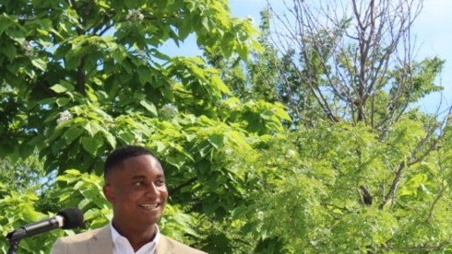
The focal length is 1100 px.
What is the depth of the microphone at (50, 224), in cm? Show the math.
Edges: (6, 234), (84, 219)
Physical size across the line of sight ≈ 34.0 cm
Size in the image = sqrt((84 - 6)^2 + (234 - 219)^2) = 79 px
Depth = focal length * physical size / size in the image = 1100 * 34.0 / 79 = 473.4 cm
